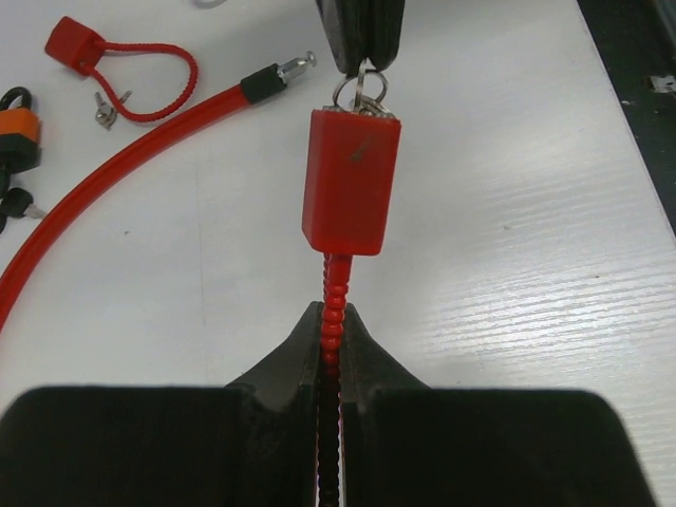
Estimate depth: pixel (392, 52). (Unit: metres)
about 0.089 metres

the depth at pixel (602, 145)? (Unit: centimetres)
about 19.9 centimetres

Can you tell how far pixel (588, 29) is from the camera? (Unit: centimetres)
about 23.1 centimetres

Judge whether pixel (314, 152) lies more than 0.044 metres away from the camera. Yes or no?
yes

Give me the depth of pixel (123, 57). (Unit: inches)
about 12.3 inches

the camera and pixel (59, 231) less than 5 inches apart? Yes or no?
no

